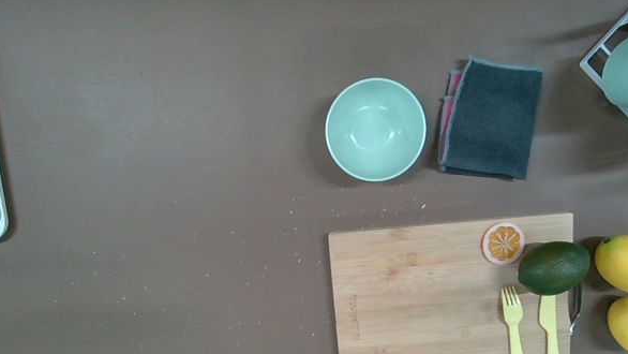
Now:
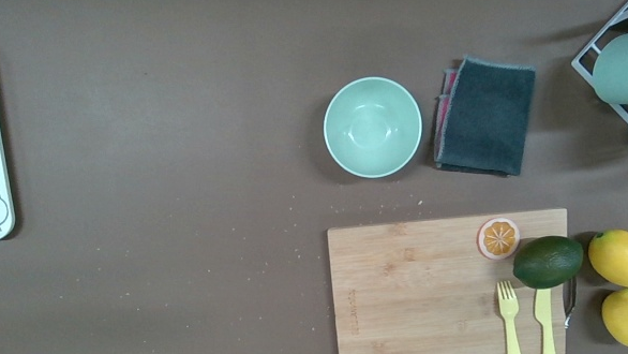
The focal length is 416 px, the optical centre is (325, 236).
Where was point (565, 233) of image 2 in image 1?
[571, 238]
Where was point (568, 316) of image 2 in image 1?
[573, 323]
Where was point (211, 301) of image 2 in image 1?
[209, 306]
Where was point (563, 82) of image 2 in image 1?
[571, 83]
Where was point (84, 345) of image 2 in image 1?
[79, 350]
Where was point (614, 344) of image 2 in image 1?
[620, 351]
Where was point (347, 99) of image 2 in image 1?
[349, 100]
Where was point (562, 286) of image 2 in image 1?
[567, 293]
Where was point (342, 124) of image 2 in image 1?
[344, 126]
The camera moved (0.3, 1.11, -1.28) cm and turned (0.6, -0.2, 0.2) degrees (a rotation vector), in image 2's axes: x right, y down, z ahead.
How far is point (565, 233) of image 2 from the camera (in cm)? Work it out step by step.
Same point in image 1: (571, 238)
Lens distortion: small
Corrected for the turn = (571, 238) rotated by (-0.6, 0.2, -0.2) degrees = (573, 242)
Parallax in y = 242 - 233 = 9 px, too small to triangulate
Depth by eye ≈ 56.4 cm
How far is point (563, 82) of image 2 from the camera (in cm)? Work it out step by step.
Same point in image 1: (571, 83)
Lens distortion: small
Corrected for the turn = (571, 83) rotated by (-0.6, 0.2, -0.2) degrees = (571, 87)
Parallax in x = 571 - 563 = 8 px, too small to triangulate
Depth by eye ≈ 54.4 cm
